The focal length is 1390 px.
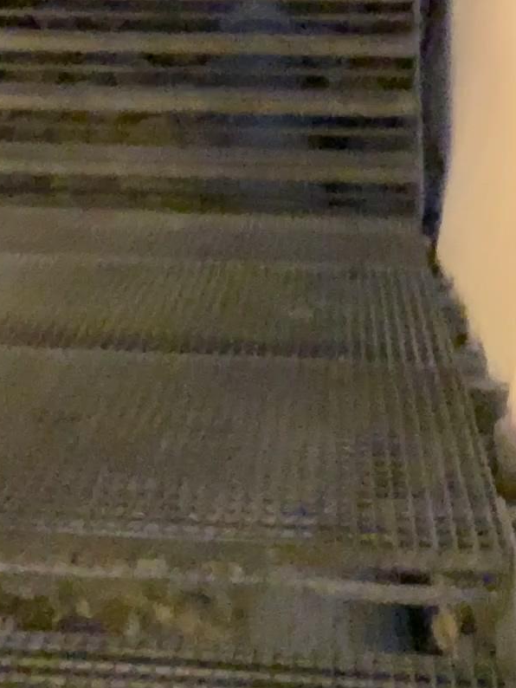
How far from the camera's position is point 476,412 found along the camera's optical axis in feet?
8.46

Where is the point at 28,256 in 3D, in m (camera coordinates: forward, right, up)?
(3.75, -0.63, 0.24)

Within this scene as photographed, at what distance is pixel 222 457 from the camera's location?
2.28m

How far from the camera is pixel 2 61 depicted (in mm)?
4785

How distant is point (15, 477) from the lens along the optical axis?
2.16 m

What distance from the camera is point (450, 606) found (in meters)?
2.06

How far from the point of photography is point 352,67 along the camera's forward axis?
4656mm

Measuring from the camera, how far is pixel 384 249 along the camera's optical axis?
3.96 m

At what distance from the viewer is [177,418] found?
8.06 ft

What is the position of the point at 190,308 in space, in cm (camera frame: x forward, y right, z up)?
(327, -16, 8)

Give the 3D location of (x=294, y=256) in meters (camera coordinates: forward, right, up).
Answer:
(3.84, 0.10, 0.24)

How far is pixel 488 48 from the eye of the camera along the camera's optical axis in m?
3.63
